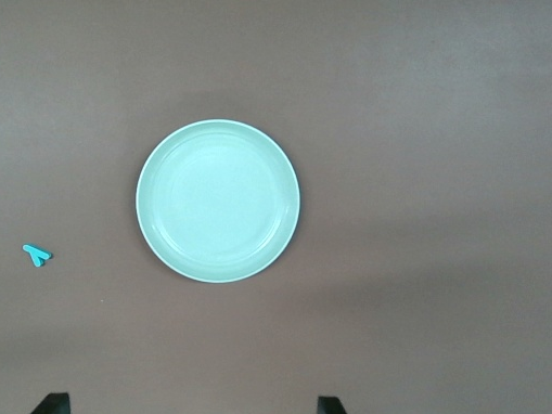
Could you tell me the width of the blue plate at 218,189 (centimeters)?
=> 19.6 centimeters
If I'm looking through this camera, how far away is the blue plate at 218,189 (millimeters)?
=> 524 millimeters
